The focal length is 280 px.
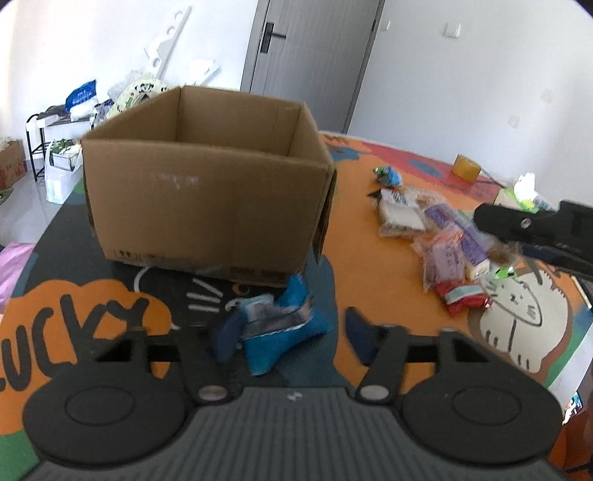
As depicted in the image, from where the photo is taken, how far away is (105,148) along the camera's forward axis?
12.1 centimetres

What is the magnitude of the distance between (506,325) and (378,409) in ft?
0.90

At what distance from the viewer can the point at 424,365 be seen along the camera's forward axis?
17.2cm

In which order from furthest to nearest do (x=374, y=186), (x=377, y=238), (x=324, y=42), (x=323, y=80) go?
(x=323, y=80)
(x=324, y=42)
(x=374, y=186)
(x=377, y=238)

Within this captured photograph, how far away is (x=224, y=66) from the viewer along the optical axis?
59.49 inches

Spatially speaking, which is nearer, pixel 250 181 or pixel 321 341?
pixel 250 181

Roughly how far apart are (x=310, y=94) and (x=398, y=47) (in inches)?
29.18

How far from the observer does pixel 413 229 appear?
294mm

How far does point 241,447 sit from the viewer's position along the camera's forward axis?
4.2 centimetres

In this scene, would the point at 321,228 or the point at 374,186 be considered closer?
the point at 321,228

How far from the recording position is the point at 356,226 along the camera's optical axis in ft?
0.99

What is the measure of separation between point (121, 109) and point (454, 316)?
1.74m

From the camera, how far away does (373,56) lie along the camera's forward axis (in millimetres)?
1602

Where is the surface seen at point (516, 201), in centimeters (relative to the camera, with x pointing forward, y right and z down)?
(41.2, 44.0, -9.1)

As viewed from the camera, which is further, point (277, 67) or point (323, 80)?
point (323, 80)

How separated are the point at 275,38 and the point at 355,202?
177.1 centimetres

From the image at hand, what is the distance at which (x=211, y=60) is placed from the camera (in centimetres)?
145.3

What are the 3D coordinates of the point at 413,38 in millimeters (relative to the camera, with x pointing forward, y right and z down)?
(1197, 715, -1263)

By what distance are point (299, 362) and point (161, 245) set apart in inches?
4.61

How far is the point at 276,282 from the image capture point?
0.656 feet

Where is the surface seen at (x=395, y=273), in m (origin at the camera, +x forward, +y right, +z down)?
(0.252, 0.097, 0.025)

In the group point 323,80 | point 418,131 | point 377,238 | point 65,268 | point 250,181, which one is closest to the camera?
point 250,181

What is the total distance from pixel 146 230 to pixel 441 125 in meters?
1.42
